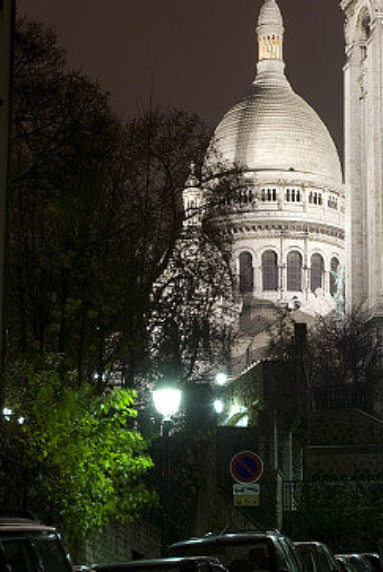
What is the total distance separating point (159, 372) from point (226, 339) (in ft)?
17.4

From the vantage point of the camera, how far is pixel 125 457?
83.2ft

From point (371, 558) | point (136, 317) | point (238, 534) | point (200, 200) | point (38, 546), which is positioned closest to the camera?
point (38, 546)

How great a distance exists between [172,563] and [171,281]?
995 inches

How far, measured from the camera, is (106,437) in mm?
25159

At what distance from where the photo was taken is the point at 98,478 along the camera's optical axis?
25035 mm

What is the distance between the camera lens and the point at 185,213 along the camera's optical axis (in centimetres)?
4025

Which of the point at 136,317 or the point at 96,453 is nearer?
the point at 96,453

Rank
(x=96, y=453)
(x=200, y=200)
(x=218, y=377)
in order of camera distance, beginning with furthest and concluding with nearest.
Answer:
(x=218, y=377)
(x=200, y=200)
(x=96, y=453)

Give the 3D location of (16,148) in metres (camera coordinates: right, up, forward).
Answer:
(-4.17, 3.27, 38.59)

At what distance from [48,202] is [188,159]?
4.56 meters

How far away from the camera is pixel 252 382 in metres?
59.7

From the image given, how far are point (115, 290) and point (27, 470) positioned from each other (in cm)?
1058

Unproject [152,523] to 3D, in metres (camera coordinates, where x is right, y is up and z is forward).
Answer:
(-0.81, -4.93, 33.56)

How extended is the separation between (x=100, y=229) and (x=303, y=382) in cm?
2096

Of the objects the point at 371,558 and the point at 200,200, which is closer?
the point at 371,558

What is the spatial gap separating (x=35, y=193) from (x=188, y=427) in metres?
6.91

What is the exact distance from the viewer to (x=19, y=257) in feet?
122

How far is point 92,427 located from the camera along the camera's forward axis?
25.1 metres

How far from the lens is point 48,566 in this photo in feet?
33.8

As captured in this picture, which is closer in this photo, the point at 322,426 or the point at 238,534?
the point at 238,534

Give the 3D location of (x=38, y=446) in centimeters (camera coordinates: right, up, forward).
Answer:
(-233, -245, 2478)

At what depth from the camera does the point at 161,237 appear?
128 feet
